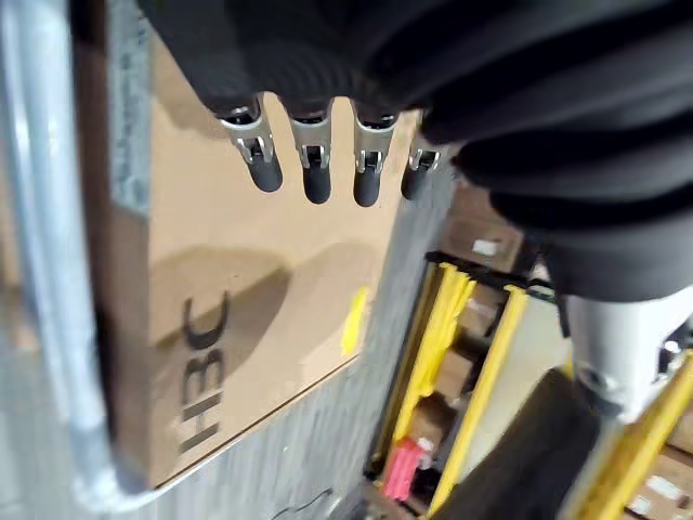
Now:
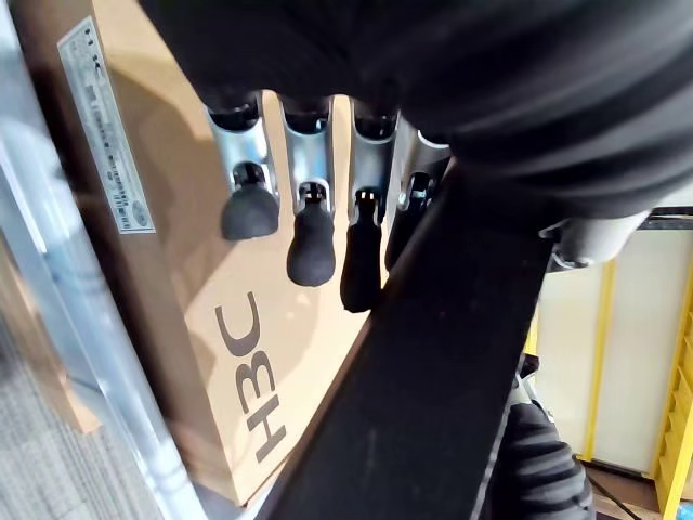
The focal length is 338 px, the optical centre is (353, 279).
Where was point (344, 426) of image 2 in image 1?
moved
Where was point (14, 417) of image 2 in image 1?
out of view
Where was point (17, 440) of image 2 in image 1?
out of view
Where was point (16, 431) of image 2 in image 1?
out of view
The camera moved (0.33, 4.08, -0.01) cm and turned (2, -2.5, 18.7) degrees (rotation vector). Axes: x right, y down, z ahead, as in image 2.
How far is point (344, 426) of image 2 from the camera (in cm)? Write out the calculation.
Match in image 1: it moved, so can't triangulate
Depth: about 9.0 cm
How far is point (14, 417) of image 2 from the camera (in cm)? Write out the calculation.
Match in image 1: out of view, so can't triangulate
Depth: about 58.5 cm
